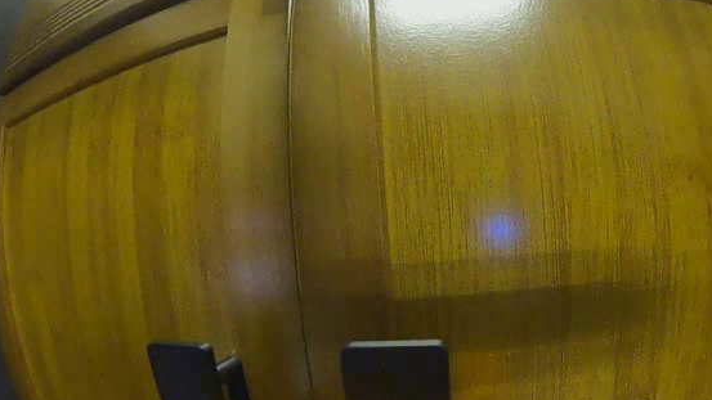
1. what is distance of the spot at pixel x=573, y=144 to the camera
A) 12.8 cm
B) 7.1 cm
A
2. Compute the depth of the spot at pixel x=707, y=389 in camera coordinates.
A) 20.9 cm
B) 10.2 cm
B
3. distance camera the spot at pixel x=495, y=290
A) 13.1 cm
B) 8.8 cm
A
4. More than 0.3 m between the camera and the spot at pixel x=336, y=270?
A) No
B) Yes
A
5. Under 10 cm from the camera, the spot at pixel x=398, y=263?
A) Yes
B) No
B
